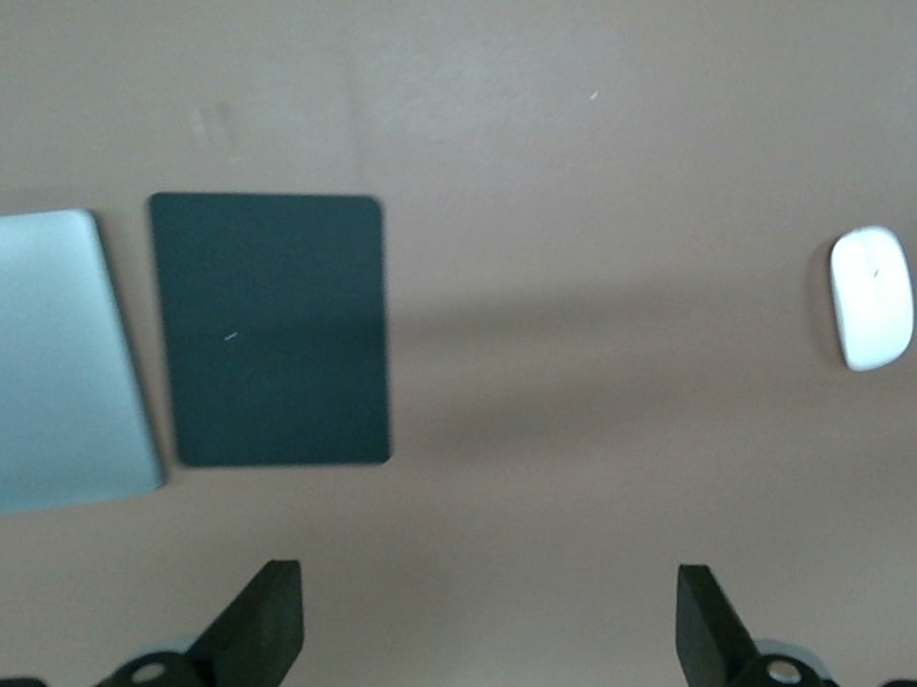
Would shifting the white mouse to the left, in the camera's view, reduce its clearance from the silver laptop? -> Yes
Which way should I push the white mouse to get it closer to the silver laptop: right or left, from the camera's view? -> Left
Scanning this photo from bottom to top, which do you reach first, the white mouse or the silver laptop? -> The silver laptop
